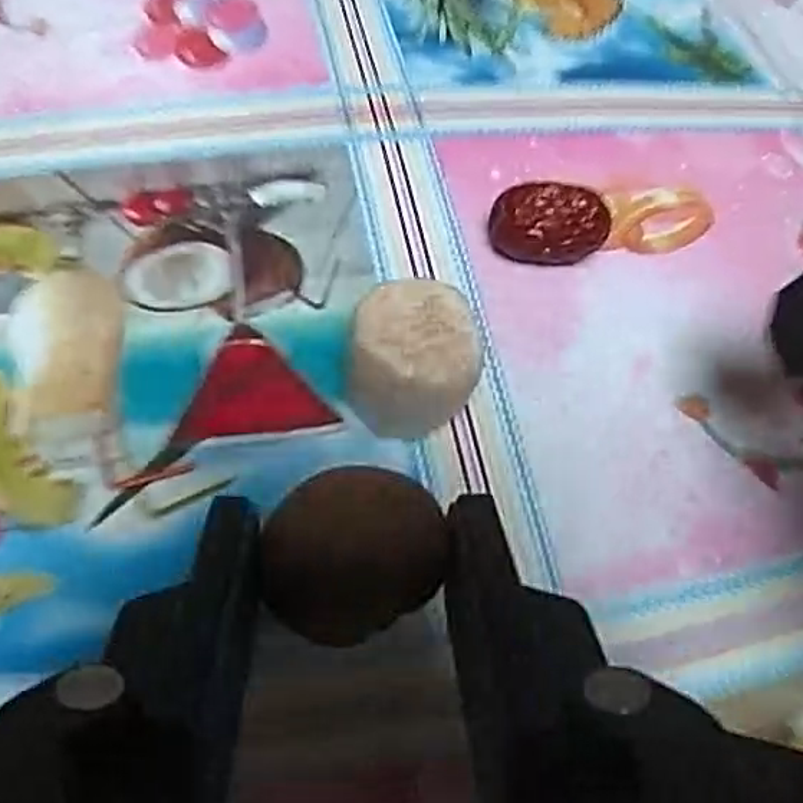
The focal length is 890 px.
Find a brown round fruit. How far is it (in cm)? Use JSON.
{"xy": [358, 540], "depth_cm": 10.8}
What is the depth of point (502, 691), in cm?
7.9
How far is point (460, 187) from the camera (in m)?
0.22
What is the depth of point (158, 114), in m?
0.23
